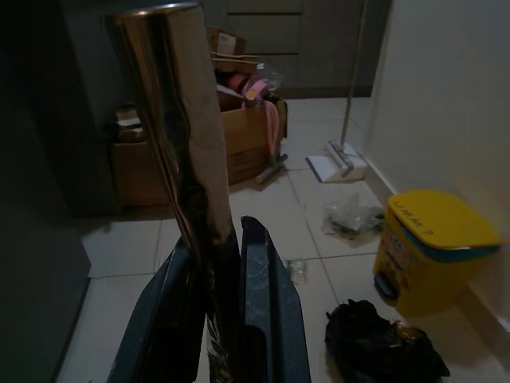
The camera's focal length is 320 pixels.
Tell me the width of the yellow bin at pixel (435, 251) in the real world. Report lengths in cm. No need to be exact. Leave out the unit.
26
What distance separates the black bag at pixel (386, 351) from the camera? Report lengths in cm. No need to be exact. Leave out the unit.
74
Give an estimate of the distance between the yellow bin at pixel (435, 251) and the black bag at pixel (386, 351). Report lengths in cm. No need to be exact. Leave out the unit.
25
What's the distance from my viewpoint to the yellow bin at pixel (435, 251)? Report lengths in cm. No need to be exact. Leave out the unit.
73
